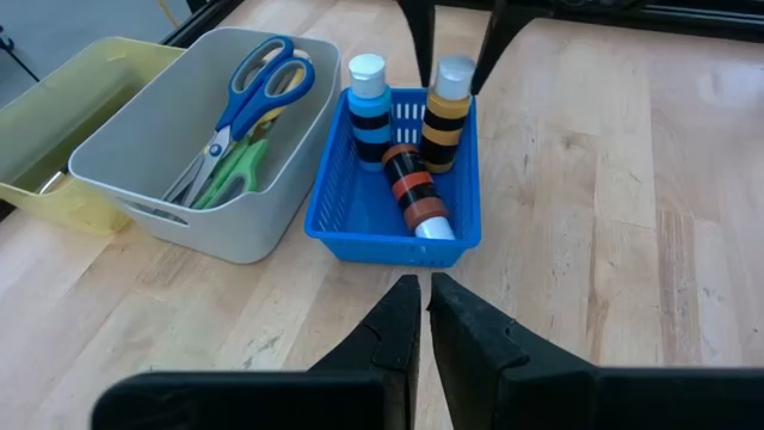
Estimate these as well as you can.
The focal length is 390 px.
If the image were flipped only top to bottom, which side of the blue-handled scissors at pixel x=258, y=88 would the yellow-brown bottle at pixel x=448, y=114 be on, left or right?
right
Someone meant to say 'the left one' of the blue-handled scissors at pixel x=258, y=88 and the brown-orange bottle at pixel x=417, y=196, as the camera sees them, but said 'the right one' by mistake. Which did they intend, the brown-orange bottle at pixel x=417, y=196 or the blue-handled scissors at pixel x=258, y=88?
the blue-handled scissors
